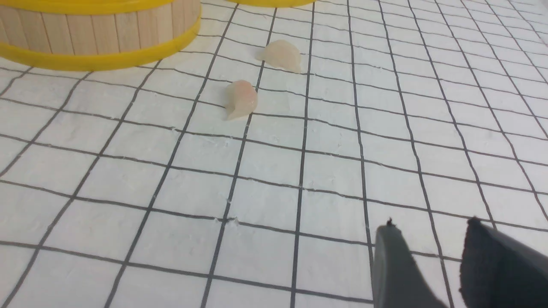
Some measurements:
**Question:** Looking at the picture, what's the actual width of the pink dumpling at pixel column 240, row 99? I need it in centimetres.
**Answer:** That'd be about 2.9 centimetres.

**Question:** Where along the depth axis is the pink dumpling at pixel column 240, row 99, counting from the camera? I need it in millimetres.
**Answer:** It's roughly 345 millimetres from the lens.

